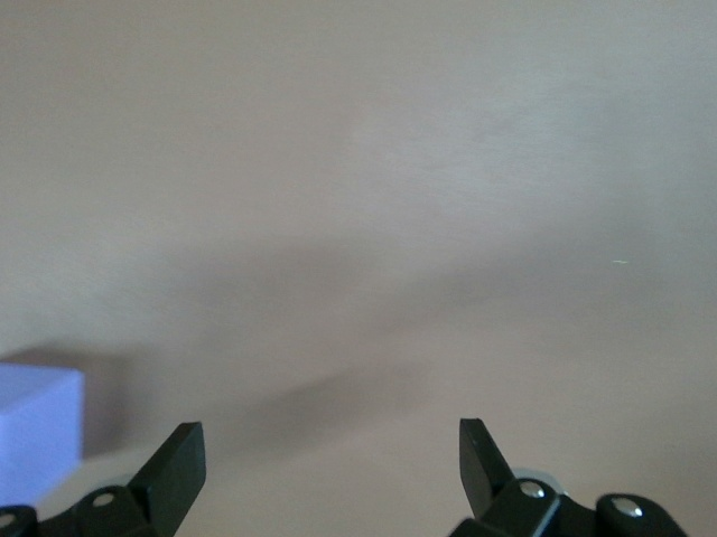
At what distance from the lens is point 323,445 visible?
0.269m

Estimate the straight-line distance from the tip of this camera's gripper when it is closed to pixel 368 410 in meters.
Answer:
0.108

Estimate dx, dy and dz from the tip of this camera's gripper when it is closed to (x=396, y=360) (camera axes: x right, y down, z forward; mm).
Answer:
(32, -5, 100)

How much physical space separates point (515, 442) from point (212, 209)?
9.24 inches

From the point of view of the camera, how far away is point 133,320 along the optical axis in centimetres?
25.8

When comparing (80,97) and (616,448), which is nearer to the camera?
(80,97)

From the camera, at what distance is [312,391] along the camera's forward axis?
265 mm

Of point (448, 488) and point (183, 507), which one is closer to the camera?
point (183, 507)

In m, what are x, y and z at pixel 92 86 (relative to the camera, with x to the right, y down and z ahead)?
(-0.152, -0.104, 0.243)

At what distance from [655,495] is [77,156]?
0.413 meters

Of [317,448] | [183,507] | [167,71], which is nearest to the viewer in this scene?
[183,507]

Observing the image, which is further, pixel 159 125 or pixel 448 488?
pixel 448 488

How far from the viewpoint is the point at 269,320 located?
10.22 inches

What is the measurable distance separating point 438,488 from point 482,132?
0.725 ft

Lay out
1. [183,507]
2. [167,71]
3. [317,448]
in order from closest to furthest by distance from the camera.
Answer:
[183,507] < [167,71] < [317,448]

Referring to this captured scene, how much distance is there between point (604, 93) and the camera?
9.77 inches

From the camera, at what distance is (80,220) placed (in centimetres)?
25.1

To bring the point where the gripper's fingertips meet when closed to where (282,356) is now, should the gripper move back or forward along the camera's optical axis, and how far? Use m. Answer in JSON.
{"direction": "forward", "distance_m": 0.098}

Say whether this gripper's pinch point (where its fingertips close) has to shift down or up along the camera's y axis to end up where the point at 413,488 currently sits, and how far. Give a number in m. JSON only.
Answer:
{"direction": "down", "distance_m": 0.079}

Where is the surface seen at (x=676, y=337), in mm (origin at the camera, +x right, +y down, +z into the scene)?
(195, 42, 266)

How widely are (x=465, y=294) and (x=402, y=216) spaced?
0.198 feet

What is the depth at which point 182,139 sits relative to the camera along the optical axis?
247 mm

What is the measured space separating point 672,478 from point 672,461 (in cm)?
1.2

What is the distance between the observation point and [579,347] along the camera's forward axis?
26.5 centimetres

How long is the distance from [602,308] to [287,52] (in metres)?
0.239

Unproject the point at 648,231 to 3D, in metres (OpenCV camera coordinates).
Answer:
(0.172, -0.024, 0.258)

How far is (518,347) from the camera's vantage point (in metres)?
0.265
